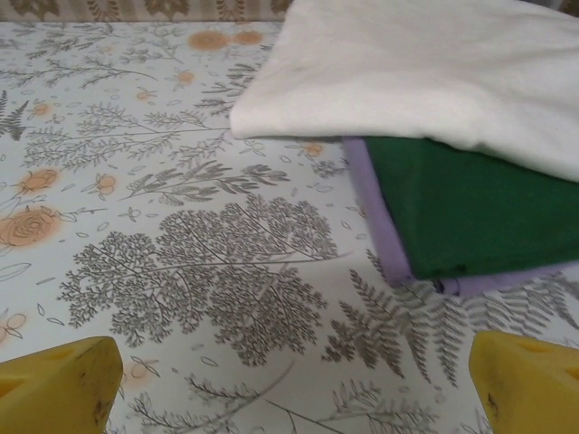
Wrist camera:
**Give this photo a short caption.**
Stacked fabrics on a botanical-print surface

**Teleop check — nudging the hand 23 cm forward, would it still be short of the dark green shirt near <479, 208>? Return a boolean.**
false

**How much more forward travel do the fingers need to be level with the cream-white shirt near <425, 72>? Answer in a sentence.**
The remaining forward travel before the fingers are even with the cream-white shirt near <425, 72> is 16.1 cm.

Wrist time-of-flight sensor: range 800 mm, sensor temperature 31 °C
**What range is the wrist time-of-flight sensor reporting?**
It is reporting a range of 800 mm.

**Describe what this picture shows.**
White, green and purple cloths are piled on a pale surface printed with plants and orange flowers, with two yellow gripper fingers at the bottom corners.

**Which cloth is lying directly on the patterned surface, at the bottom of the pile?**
The purple one

